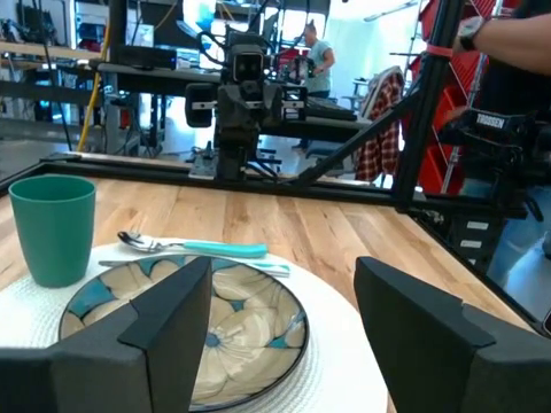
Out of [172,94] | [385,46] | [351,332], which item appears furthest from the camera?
[385,46]

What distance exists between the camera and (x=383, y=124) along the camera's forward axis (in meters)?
0.76

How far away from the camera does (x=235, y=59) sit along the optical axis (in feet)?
1.88

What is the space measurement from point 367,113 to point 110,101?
2.06m

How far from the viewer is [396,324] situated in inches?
3.36

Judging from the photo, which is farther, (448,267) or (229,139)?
(229,139)

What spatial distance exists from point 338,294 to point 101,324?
1.316ft

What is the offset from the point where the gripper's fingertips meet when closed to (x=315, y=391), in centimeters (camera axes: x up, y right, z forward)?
(-13.0, 2.8, 19.2)

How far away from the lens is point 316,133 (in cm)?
108.5

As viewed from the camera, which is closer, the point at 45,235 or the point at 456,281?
the point at 45,235

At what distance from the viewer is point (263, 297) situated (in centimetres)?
39.2

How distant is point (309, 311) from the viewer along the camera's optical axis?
1.318 feet

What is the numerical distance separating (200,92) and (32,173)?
385 mm

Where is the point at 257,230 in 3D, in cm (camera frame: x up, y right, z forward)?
(-3.8, -2.9, 59.7)

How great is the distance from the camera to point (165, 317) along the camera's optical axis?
67mm

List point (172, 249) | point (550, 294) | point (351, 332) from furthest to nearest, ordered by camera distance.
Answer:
point (550, 294)
point (172, 249)
point (351, 332)

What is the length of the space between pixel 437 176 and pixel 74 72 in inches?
113.98

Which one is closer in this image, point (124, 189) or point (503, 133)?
point (124, 189)

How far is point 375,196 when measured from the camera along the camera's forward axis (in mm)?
810

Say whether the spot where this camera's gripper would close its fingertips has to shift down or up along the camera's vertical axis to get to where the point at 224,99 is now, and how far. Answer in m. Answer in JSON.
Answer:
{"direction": "up", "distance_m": 0.177}

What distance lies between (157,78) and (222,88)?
543 mm

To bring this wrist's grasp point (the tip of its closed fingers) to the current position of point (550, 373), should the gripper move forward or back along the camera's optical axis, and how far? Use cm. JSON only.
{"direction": "back", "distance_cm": 6.2}

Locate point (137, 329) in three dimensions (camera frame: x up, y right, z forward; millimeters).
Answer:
(-21, -23, 61)

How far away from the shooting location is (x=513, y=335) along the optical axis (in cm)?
6.4

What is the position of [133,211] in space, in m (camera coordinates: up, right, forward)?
(-0.008, -0.231, 0.594)

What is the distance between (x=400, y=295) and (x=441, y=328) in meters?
0.01

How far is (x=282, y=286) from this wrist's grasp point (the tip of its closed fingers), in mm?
291
